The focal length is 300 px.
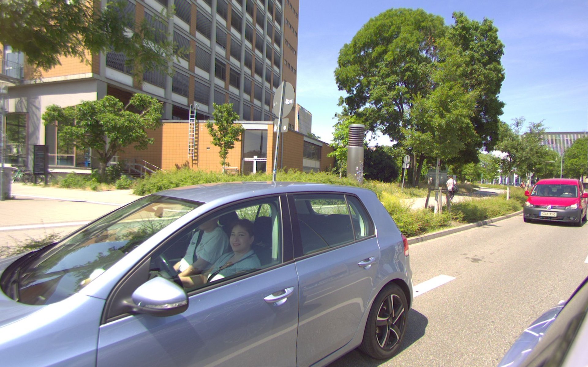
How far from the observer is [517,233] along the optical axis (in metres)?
8.98

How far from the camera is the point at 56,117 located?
18.9 m

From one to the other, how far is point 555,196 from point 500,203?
11.1ft

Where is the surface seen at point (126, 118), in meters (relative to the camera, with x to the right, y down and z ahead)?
(-10.53, -3.82, 19.64)

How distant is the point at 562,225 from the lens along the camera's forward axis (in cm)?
1100

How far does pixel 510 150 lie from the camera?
18148 millimetres

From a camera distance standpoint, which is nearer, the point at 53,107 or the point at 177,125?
the point at 53,107

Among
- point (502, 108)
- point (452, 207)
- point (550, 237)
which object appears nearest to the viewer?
point (550, 237)

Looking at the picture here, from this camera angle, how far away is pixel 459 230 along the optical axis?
9305 mm

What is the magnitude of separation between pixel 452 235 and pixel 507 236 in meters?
1.61

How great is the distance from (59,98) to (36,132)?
138 inches

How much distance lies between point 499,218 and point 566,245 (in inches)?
216

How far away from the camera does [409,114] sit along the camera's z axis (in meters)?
10.5

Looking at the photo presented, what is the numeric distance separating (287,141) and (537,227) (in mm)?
17350

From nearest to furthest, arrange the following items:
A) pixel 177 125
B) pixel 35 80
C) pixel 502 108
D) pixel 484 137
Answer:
pixel 35 80 → pixel 177 125 → pixel 502 108 → pixel 484 137

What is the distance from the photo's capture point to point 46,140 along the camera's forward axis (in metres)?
23.8

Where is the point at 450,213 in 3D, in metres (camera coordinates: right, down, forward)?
(5.13, 1.02, 9.72)

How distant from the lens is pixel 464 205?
12.0 m

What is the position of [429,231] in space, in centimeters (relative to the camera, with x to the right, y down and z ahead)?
(380, 137, 829)

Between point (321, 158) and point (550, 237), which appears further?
point (321, 158)

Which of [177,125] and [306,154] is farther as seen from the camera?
[306,154]

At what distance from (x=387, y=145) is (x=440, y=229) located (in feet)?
73.1

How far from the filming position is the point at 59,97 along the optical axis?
23116 mm
